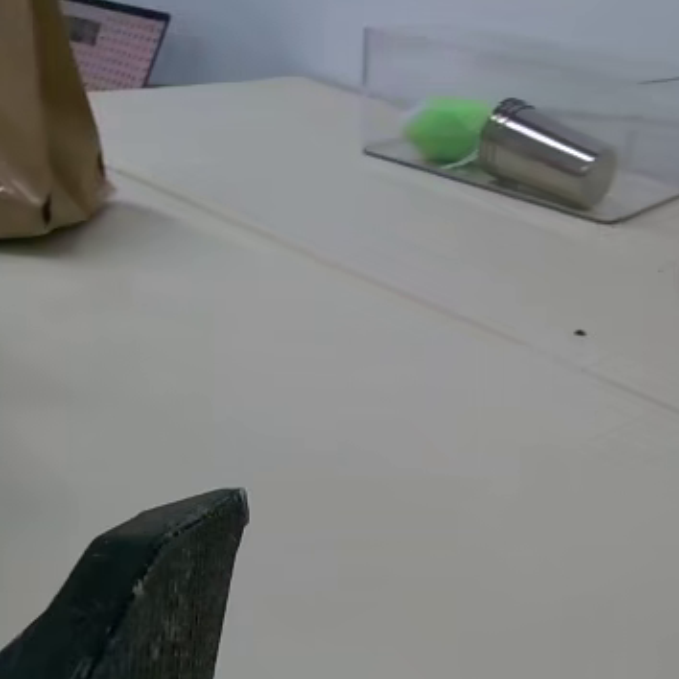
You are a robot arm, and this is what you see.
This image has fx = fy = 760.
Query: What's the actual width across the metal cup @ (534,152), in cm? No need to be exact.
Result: about 5 cm
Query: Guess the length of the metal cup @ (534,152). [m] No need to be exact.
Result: about 0.10 m
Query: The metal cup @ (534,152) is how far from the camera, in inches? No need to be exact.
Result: about 21 in
